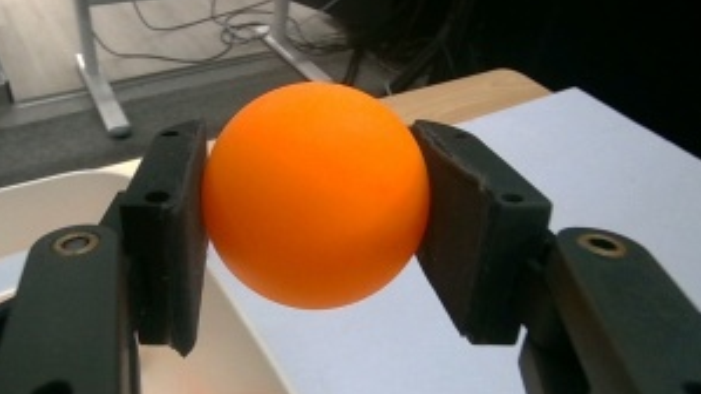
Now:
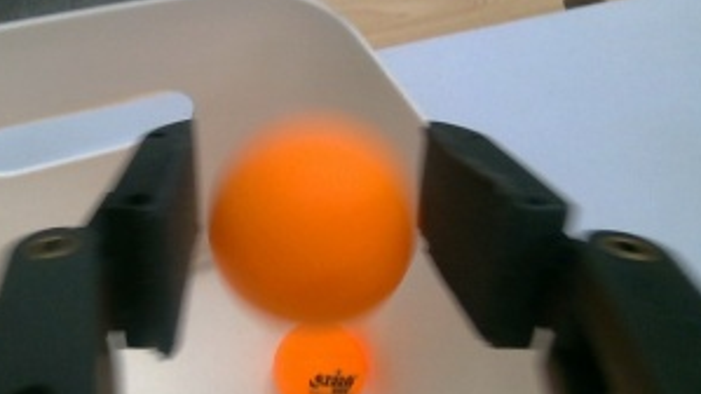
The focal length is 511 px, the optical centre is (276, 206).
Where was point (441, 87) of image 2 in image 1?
hidden
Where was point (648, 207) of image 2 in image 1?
hidden
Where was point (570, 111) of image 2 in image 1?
hidden
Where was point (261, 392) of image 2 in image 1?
out of view
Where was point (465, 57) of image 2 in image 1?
hidden
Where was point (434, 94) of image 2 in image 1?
hidden
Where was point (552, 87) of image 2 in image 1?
hidden
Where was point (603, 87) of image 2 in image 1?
hidden
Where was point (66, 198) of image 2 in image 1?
out of view
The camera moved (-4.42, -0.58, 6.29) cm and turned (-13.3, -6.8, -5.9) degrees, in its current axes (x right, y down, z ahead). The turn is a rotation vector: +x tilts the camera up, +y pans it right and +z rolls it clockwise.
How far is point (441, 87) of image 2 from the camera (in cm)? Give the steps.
Same point in image 1: hidden, so can't triangulate
Depth by eye ~ 35.7 cm
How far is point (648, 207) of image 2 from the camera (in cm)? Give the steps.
Same point in image 1: hidden, so can't triangulate
Depth by eye ~ 31.3 cm
